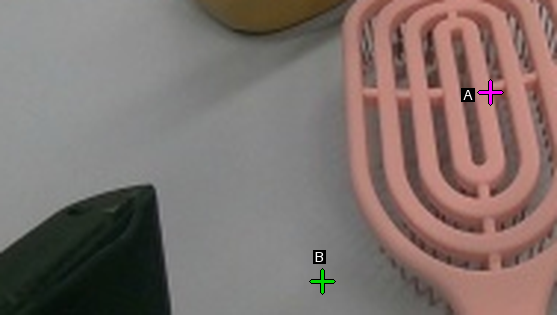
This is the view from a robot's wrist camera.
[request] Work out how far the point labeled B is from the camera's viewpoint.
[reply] 0.192 m
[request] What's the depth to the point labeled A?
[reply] 0.180 m
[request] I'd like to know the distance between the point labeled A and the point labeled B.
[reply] 0.075 m
